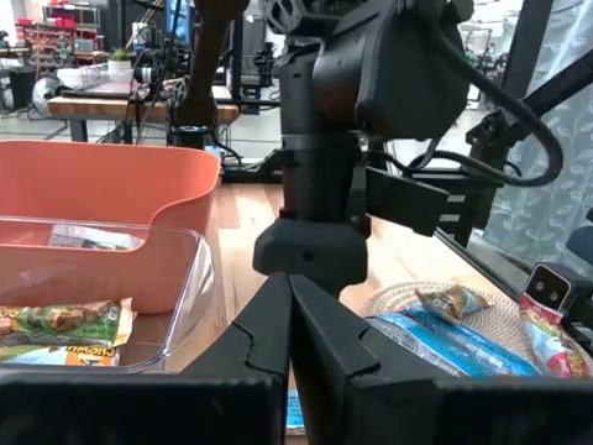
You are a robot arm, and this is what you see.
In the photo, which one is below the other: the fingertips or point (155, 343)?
Point (155, 343).
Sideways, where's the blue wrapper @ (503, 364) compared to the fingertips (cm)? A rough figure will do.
Right 17 centimetres.
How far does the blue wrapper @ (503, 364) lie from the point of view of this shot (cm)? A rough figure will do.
30 centimetres.
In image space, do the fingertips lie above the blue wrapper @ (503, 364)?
Yes.
